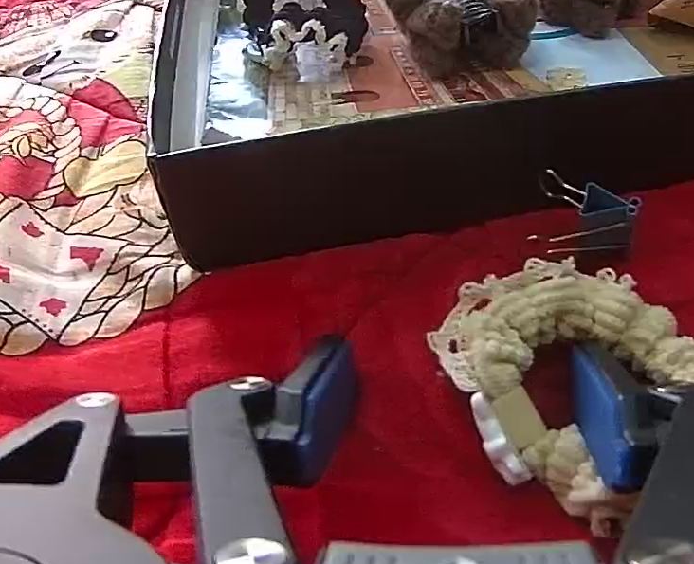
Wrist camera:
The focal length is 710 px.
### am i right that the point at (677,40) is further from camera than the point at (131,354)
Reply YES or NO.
YES

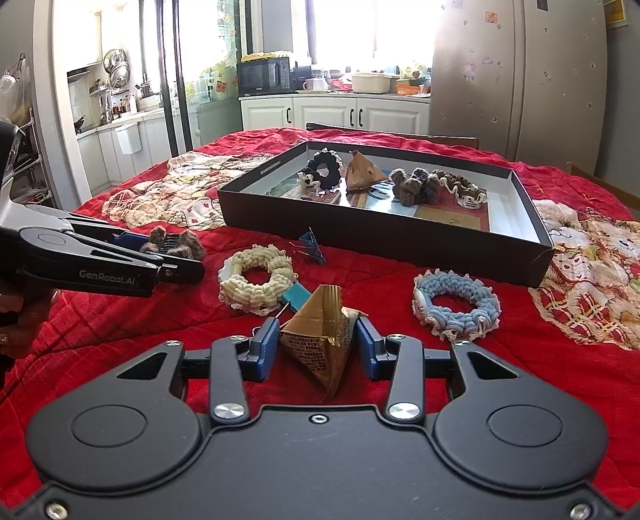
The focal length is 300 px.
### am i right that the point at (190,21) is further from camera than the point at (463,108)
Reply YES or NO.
YES

